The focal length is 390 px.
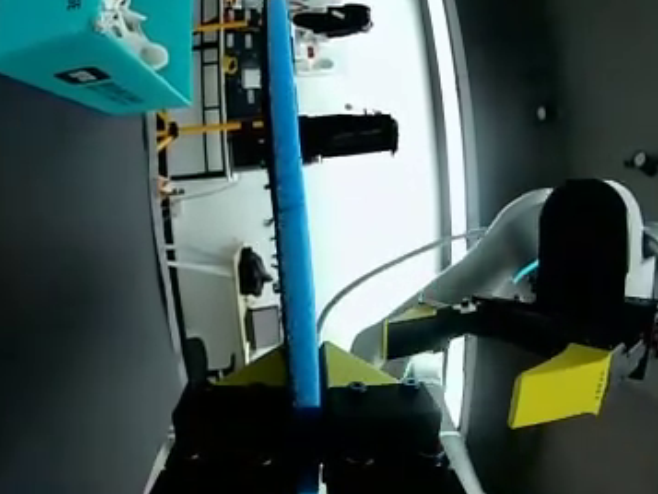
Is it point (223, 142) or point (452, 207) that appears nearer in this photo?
point (223, 142)

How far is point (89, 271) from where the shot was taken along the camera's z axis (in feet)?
1.691

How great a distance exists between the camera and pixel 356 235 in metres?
3.297

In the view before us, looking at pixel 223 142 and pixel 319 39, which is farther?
pixel 319 39

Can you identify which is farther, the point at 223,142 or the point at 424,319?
the point at 223,142

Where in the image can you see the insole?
(284, 187)

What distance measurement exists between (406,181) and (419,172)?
149 millimetres

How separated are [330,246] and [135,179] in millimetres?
2571

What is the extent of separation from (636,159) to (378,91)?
2.197 m

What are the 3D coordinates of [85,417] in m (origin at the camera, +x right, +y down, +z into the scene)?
(-0.336, 0.255, 0.436)

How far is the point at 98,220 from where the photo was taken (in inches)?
22.00

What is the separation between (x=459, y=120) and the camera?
115.67 inches

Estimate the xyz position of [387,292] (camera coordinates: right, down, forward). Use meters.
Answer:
(0.521, 0.405, 3.416)

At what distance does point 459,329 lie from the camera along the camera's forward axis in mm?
222

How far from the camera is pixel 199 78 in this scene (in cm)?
291.8

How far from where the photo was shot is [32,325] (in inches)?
13.71

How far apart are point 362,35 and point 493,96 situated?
127.4 cm

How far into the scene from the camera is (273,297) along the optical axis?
3238mm
